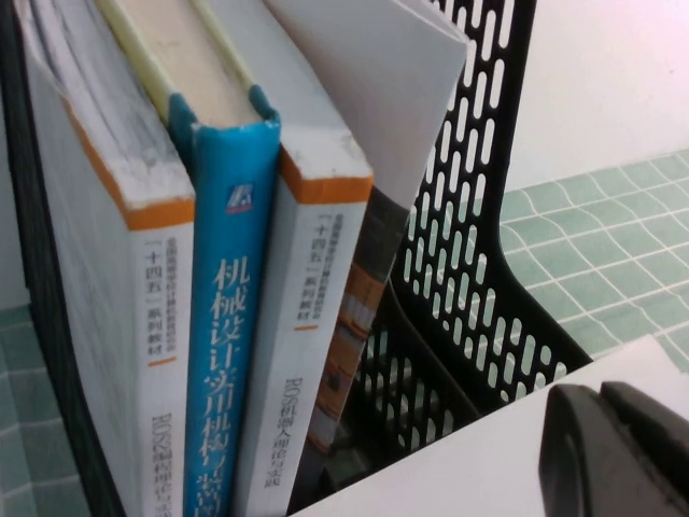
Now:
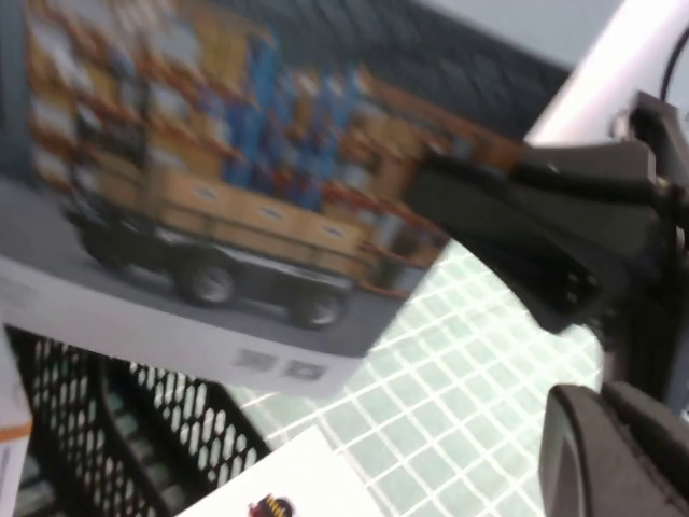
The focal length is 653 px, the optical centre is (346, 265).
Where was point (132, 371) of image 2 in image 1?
[405, 285]
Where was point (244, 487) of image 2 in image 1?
hidden
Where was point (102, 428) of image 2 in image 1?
[385, 327]
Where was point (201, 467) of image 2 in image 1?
[489, 391]
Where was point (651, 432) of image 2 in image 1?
on the gripper
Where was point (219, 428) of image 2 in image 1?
[511, 342]
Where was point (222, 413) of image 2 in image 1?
[516, 323]
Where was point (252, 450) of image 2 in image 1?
[558, 366]
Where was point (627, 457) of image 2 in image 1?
on the gripper
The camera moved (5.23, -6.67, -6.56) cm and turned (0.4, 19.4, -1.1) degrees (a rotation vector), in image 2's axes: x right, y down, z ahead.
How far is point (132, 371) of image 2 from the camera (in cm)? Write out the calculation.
Match in image 1: (405, 285)
Lens distortion: small
Corrected for the turn = (405, 285) rotated by (-0.4, -19.4, 1.1) degrees = (180, 289)
Parallax in y = 289 − 371 = -82 px
Pixels from centre = 289 − 265 = 24 px
Depth = (focal length × move down − pixels from centre × move ahead) / parallax = (653 × (-6.67) − 24 × (-6.56)) / (-82) = (-4355.51 − (-157.44)) / (-82) = -4198.07 / (-82) = 51.2 cm
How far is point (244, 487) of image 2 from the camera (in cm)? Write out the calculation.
Match in image 1: hidden, so can't triangulate
Estimated depth ≈ 38.4 cm
